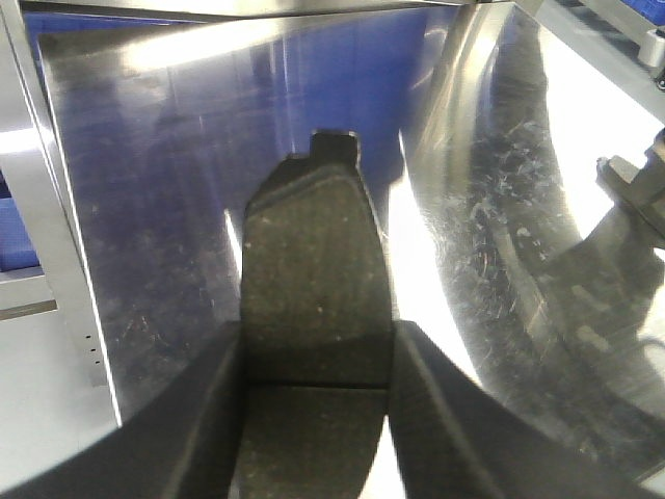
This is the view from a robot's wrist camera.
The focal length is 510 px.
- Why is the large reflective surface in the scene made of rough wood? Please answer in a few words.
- It is shiny metal, not wood.
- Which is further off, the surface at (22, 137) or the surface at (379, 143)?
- Seen from the camera, of the surface at (22, 137) and the surface at (379, 143) the further one is the surface at (22, 137).
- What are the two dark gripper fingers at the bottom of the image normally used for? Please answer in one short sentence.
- They are normally used for grasping and holding objects.
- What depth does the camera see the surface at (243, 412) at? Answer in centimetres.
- From the viewpoint of this photo, the surface at (243, 412) is 11.4cm away.
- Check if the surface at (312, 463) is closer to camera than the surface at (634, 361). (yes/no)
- yes
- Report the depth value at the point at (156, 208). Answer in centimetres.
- In camera coordinates, the point at (156, 208) has a depth of 38.1cm.
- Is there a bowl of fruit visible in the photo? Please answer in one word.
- No
